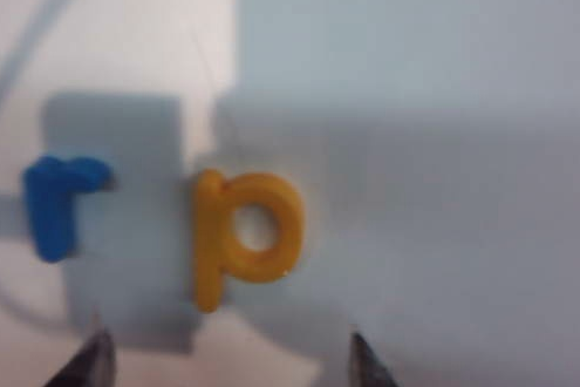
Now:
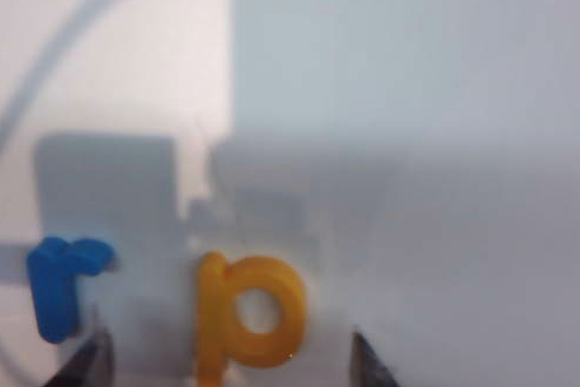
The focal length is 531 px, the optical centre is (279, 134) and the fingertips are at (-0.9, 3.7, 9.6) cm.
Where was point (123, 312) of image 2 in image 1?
[121, 230]
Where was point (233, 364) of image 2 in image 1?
[230, 279]
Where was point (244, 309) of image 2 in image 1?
[241, 225]
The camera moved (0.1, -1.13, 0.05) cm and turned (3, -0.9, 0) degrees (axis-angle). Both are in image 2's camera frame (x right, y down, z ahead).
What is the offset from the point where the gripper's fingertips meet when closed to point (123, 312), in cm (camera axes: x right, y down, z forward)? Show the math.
Same point in image 1: (121, 230)
Lens distortion: small
With the camera's turn undone = (121, 230) rotated by (-3, 0.9, 0) degrees = (128, 259)
Parallax in y = 259 - 312 = -53 px
Pixels from centre = 259 - 134 = 125 px
Depth = (focal length * move down - pixels from centre * move ahead) / parallax = (531 * (-1.13) - 125 * 0.05) / (-53) = (-600.03 - 6.25) / (-53) = -606.28 / (-53) = 11.4 cm
Right of the camera = (x - centre x) * depth / focal length = (123 - 279) * 11.4 / 531 = -3.3 cm
Down from the camera = (y - centre y) * depth / focal length = (312 - 134) * 11.4 / 531 = 3.8 cm
From the fingertips = (right, down, depth) - fingertips = (-3.3, 3.8, 11.4) - (-0.9, 3.7, 9.6) = (-2.4, 0.1, 1.8) cm
Between the fingers? maybe
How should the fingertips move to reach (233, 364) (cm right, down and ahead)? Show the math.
Same point in image 1: (230, 279)
Lens distortion: small
With the camera's turn undone = (230, 279) rotated by (-3, 0.9, 0) degrees = (238, 309)
Parallax in y = 309 - 364 = -55 px
Pixels from centre = 309 - 134 = 175 px
Depth = (focal length * move down - pixels from centre * move ahead) / parallax = (531 * (-1.13) - 175 * 0.05) / (-55) = (-600.03 - 8.75) / (-55) = -608.78 / (-55) = 11.1 cm
Right of the camera = (x - centre x) * depth / focal length = (233 - 279) * 11.1 / 531 = -1.0 cm
Down from the camera = (y - centre y) * depth / focal length = (364 - 134) * 11.1 / 531 = 4.8 cm
From the fingertips = (right, down, depth) - fingertips = (-1.0, 4.8, 11.1) - (-0.9, 3.7, 9.6) = (-0.1, 1.1, 1.5) cm
Between the fingers? maybe
